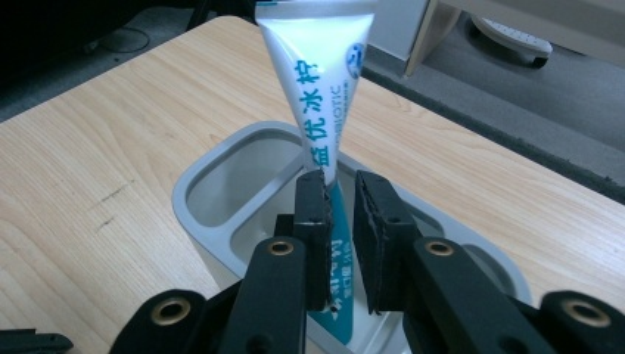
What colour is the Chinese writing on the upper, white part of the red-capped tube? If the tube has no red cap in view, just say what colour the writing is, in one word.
Blue
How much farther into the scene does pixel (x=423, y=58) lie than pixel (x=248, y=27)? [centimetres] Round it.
~104 centimetres
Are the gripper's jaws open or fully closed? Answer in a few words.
Open, with a gap between them
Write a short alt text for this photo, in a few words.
Robot gripper by a tube in a grey holder
